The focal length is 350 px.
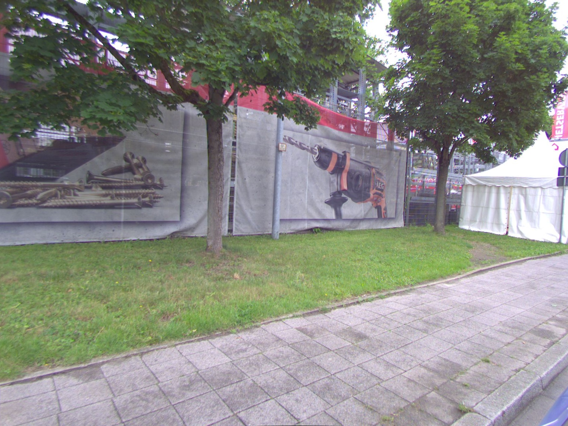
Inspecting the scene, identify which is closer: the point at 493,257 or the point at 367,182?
the point at 493,257

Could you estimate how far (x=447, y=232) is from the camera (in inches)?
476

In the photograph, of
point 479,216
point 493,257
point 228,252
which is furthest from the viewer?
point 479,216

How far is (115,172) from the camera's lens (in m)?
7.67

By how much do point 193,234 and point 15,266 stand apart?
13.3 ft

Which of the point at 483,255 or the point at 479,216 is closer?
the point at 483,255

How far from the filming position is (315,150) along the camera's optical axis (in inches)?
436

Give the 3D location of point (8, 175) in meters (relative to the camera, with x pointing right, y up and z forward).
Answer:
(-4.97, 0.65, 6.58)

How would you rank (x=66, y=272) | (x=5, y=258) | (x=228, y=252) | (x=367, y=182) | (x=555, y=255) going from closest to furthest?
(x=66, y=272), (x=5, y=258), (x=228, y=252), (x=555, y=255), (x=367, y=182)

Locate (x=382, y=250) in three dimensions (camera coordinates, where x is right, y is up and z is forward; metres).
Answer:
(2.38, -0.87, 8.36)

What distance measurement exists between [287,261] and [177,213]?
130 inches

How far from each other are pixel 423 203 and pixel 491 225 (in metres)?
2.80

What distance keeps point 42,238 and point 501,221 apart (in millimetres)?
15103

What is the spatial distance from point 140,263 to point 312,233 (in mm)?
6289

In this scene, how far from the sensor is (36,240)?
273 inches

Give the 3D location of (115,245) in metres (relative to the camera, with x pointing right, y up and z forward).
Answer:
(-3.31, -0.61, 7.12)

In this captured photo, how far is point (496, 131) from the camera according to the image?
9557mm

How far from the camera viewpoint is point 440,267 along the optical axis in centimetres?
684

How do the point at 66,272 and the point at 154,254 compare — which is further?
the point at 154,254

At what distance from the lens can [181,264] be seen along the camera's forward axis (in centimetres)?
601

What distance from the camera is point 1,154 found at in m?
6.50

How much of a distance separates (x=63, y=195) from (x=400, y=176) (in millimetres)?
11302

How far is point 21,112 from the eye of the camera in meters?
4.35
